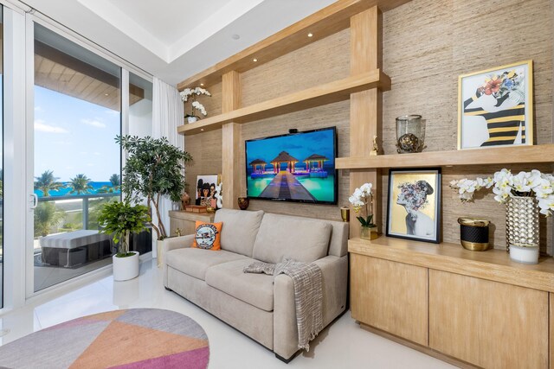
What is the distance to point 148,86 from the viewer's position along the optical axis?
4.32m

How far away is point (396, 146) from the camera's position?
225 centimetres

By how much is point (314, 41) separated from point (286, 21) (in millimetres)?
410

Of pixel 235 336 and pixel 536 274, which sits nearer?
pixel 536 274

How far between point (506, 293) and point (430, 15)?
226cm

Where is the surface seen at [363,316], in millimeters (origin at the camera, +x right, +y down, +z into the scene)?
(730, 1122, 2113)

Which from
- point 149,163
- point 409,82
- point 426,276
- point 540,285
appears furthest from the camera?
point 149,163

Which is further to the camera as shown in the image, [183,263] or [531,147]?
[183,263]

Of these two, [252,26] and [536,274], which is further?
[252,26]

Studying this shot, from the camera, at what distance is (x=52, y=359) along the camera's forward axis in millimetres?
1781

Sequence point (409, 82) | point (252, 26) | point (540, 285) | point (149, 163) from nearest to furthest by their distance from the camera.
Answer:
point (540, 285), point (409, 82), point (252, 26), point (149, 163)

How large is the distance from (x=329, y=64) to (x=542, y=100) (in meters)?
1.82

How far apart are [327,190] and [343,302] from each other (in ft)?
3.73

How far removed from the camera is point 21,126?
2580 mm

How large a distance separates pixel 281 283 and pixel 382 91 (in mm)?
2035

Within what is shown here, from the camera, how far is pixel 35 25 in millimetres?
2740

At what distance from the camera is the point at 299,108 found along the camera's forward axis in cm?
301

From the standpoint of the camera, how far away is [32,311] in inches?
97.7

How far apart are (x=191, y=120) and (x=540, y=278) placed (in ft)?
14.6

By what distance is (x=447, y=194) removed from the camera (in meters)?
2.15

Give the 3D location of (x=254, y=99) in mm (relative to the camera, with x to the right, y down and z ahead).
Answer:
(-327, -1208, 3553)

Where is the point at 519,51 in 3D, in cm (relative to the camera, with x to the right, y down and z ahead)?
(180, -99, 185)

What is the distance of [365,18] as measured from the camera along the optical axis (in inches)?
94.0
